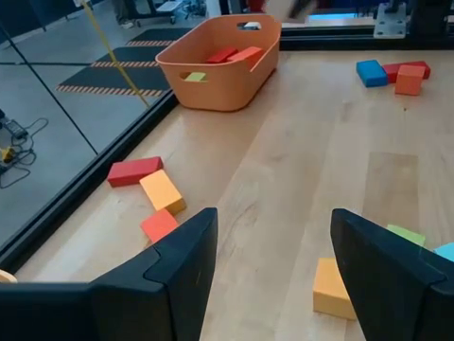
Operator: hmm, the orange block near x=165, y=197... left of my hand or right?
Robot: I'm going with left.
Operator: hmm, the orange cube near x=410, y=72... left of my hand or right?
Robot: I'm going with right.
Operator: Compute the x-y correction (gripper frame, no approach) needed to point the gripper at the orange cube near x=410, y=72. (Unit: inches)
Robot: Shift 8.1 in right and 1.7 in up.
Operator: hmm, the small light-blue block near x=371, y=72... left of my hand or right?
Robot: I'm going with right.
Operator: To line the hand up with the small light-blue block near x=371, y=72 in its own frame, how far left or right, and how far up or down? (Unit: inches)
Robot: You'd move 6.7 in right and 1.6 in up.
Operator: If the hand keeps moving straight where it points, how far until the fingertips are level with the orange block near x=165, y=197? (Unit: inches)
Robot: Looks like 7.5 in.
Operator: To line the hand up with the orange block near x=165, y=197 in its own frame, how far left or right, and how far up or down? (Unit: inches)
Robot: Move 3.7 in left and 3.0 in down.
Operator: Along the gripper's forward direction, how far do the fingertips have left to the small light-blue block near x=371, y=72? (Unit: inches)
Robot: 14.7 in along the approach axis.
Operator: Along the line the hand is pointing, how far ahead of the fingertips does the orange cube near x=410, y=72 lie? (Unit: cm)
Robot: Something like 32.6 cm.
